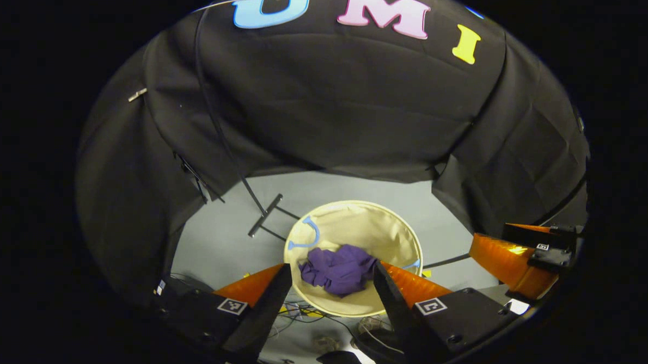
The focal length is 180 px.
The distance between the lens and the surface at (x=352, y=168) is 1.05 m.
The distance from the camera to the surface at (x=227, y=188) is 1.03 m.
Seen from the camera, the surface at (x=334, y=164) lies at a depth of 1.02 m.
